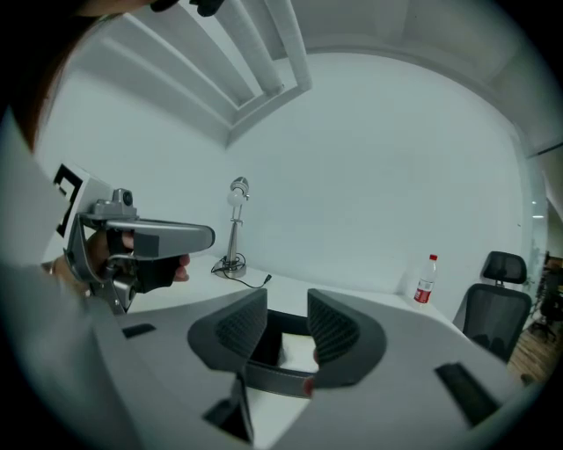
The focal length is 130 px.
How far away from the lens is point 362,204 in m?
0.529

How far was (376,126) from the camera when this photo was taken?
0.493 metres

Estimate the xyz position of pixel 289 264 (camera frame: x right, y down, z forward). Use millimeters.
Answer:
(32, 204, 635)

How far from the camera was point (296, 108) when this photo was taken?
2.061 feet

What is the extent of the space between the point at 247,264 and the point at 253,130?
2.635 ft

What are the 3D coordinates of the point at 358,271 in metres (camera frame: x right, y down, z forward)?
(0.337, 0.214, 0.531)

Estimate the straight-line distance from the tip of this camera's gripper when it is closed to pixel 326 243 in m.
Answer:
0.517

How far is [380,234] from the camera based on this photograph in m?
0.503

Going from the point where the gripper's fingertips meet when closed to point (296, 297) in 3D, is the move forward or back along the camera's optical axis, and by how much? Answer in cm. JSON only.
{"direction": "forward", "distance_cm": 34.8}

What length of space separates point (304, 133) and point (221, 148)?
52.7 centimetres

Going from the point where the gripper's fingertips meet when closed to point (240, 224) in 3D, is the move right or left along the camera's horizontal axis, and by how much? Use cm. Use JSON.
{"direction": "left", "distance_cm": 18.1}

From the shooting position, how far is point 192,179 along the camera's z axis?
23.86 inches

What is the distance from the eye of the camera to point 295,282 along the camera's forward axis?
1.867 ft

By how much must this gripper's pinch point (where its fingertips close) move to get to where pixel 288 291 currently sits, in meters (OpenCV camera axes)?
(0.029, 0.217, 0.387)

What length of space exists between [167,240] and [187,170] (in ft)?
2.244

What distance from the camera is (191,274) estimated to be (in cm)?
47.6

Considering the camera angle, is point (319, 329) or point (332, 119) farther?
point (332, 119)

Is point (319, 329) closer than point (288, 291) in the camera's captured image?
Yes

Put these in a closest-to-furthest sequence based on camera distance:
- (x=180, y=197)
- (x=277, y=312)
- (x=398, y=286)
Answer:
(x=277, y=312)
(x=398, y=286)
(x=180, y=197)

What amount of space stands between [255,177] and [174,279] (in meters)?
0.655

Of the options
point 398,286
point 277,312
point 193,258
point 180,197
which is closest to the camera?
point 277,312

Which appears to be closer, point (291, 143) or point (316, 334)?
point (316, 334)

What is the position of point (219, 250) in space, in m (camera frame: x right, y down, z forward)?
(-0.404, 0.174, 0.783)

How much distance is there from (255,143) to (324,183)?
46.9cm

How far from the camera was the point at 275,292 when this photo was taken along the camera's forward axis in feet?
1.564

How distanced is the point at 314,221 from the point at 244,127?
74.7 cm

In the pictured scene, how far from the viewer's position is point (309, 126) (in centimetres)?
60.4
